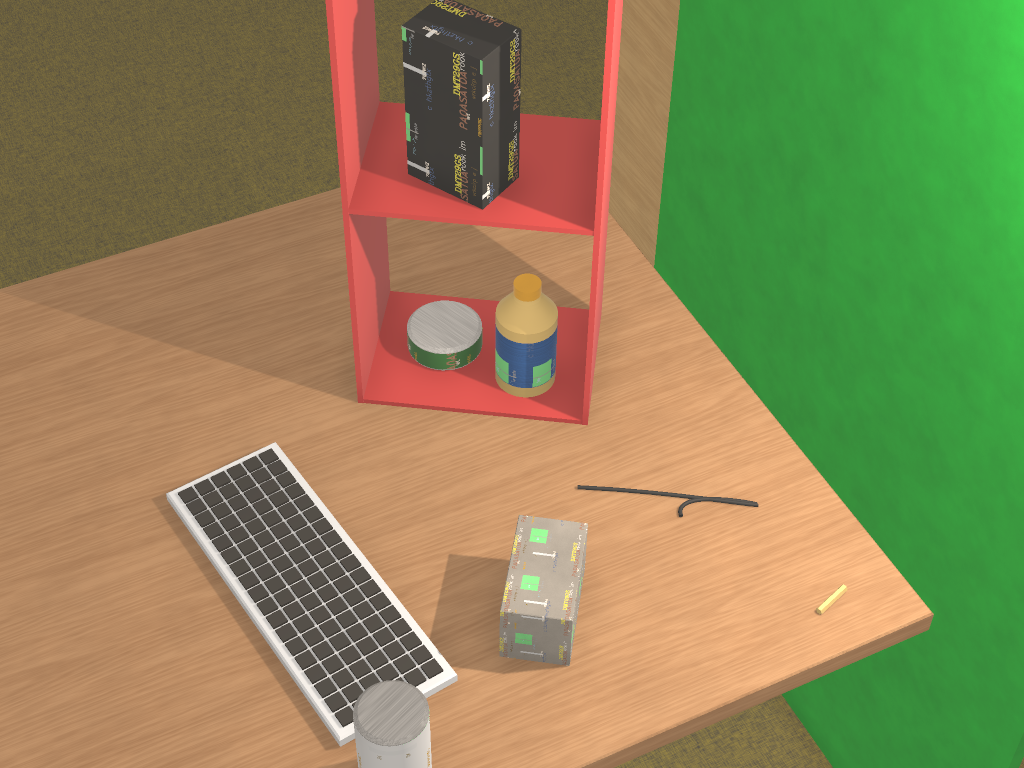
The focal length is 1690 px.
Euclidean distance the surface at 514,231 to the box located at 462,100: 0.49 m
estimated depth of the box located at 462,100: 1.59 m
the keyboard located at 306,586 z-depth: 1.68 m
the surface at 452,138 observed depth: 1.63 m
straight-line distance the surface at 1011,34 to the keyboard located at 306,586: 0.87 m
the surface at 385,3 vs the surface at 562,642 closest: the surface at 562,642
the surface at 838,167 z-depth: 1.97 m
